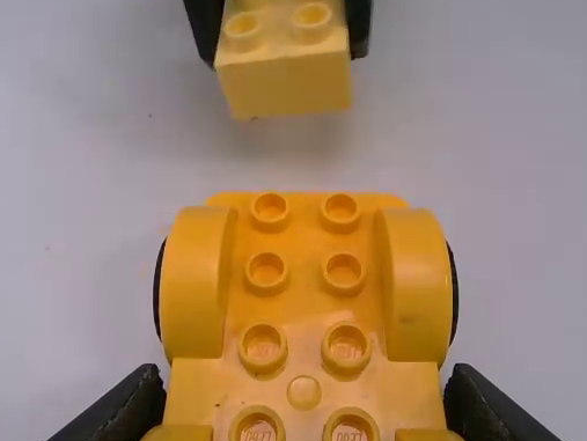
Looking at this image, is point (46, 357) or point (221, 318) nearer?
point (221, 318)

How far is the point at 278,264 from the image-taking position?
9.2 centimetres

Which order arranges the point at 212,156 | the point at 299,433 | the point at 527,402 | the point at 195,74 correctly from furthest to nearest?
the point at 195,74 > the point at 212,156 > the point at 527,402 > the point at 299,433

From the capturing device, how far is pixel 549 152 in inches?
5.60

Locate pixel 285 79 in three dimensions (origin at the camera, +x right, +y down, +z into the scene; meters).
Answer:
(-0.002, -0.034, 0.109)

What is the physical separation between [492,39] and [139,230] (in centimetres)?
14.8

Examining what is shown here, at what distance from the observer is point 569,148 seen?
0.469 feet

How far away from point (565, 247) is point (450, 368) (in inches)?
1.97

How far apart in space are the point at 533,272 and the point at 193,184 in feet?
0.328

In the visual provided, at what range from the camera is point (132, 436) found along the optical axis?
0.063 meters

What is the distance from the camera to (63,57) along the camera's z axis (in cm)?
17.7

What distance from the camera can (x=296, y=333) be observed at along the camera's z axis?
8.6 centimetres

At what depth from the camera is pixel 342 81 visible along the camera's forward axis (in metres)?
0.109

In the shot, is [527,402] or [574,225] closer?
[527,402]

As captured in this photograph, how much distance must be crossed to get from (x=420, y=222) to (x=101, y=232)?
9.1cm

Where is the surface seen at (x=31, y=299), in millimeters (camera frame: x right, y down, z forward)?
(-70, 21, 120)

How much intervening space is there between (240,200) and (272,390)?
0.144 ft

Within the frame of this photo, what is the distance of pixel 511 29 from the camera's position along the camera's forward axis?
0.581 ft

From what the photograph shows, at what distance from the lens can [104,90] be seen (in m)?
0.165

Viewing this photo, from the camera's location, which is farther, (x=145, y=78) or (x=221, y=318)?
(x=145, y=78)

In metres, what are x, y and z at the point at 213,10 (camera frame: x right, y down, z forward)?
(-0.020, -0.051, 0.111)

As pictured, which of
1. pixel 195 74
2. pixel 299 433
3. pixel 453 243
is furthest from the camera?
pixel 195 74
